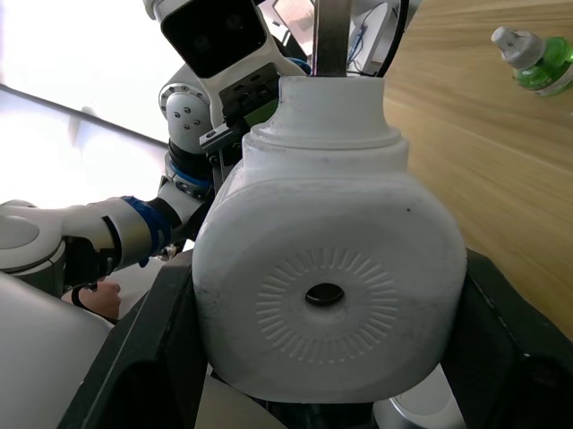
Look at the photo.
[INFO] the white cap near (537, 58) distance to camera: 28.4 cm
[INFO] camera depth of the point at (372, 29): 81.6 cm
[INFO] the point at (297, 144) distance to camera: 6.9 cm
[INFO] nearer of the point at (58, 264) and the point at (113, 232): the point at (58, 264)
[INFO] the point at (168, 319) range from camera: 6.3 cm
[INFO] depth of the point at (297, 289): 7.2 cm
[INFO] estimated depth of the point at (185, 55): 16.8 cm
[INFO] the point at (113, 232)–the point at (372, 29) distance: 77.9 cm
